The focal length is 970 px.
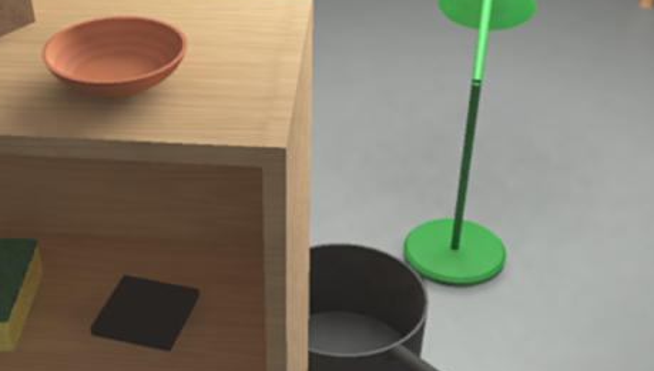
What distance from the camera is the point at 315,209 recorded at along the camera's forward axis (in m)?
1.475

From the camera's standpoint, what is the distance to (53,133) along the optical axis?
0.619 m

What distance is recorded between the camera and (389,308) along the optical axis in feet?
4.089

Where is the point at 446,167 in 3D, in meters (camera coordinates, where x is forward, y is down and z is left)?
(1.575, -0.028, -0.191)

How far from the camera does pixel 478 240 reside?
1.392 meters

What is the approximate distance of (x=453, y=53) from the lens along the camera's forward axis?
1898 mm

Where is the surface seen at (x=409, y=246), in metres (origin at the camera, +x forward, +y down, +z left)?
(1.377, 0.086, -0.116)

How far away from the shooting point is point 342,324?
1261mm

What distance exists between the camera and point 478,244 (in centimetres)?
138.4

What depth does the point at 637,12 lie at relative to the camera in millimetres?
2057

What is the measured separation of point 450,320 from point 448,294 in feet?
0.167
